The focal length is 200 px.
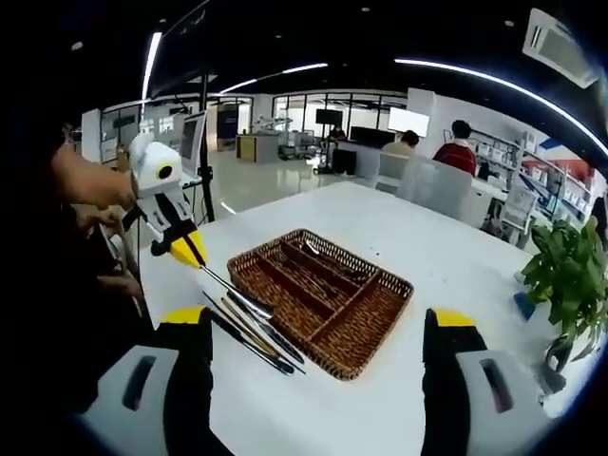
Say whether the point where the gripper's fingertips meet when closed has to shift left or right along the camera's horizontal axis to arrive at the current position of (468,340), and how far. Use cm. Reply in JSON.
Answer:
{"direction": "right", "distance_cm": 6.5}

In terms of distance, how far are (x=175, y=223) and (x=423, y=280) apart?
570 mm

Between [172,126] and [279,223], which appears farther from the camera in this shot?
[172,126]

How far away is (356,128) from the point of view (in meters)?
5.197

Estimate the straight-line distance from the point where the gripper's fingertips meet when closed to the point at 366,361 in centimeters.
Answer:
20.2

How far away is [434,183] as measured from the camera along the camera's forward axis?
1.039 metres

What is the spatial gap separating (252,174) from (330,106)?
3.719 m

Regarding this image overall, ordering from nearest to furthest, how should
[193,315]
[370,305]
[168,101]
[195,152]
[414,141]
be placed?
[193,315]
[370,305]
[195,152]
[414,141]
[168,101]

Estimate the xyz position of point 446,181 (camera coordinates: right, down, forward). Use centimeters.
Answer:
(77.2, -23.6, 98.3)

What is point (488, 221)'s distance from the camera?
2.536 meters

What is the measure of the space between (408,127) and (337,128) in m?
2.728

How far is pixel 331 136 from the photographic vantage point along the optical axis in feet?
16.611

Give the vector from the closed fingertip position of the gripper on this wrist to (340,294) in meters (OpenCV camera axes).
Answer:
(0.044, 0.106, 0.293)

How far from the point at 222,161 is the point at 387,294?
247.07 inches

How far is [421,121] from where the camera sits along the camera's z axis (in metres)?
2.492

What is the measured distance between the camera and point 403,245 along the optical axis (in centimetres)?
63.2

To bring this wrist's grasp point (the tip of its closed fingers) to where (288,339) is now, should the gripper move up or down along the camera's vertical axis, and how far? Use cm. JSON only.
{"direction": "down", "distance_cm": 15.2}

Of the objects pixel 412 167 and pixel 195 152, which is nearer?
pixel 195 152

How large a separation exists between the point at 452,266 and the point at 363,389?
495mm

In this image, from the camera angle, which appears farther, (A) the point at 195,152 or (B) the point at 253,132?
(B) the point at 253,132

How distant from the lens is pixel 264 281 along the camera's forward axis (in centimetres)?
43.9

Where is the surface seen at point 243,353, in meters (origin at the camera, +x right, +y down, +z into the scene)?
(-0.124, 0.228, 0.276)

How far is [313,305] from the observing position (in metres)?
0.369

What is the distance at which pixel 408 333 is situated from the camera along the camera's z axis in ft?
1.087

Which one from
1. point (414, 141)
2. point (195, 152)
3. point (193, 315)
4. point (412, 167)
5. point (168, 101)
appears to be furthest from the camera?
point (168, 101)

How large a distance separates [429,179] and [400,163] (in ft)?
3.341

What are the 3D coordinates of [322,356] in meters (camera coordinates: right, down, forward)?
(0.010, 0.206, 0.257)
